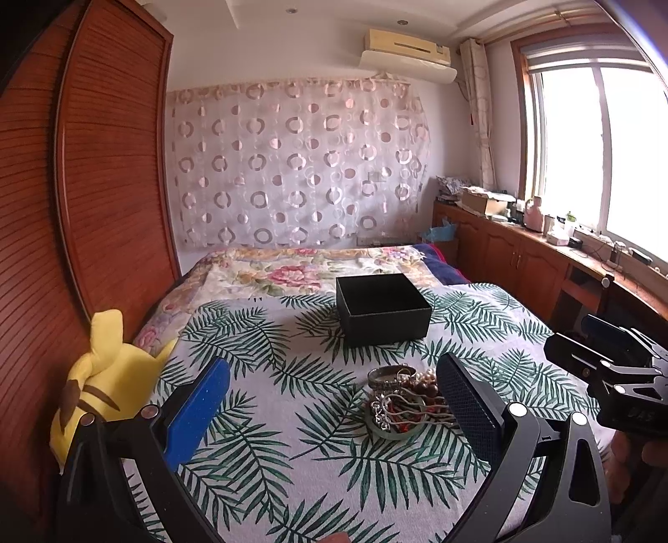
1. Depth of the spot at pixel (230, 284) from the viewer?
Maybe 114.1 cm.
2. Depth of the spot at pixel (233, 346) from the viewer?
Maybe 36.4 cm.
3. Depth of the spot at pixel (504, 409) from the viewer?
Maybe 6.4 cm.
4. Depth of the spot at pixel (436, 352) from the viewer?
Maybe 35.1 cm.
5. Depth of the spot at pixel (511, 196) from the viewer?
Maybe 163.5 cm.
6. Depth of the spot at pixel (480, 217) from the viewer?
Maybe 161.3 cm.
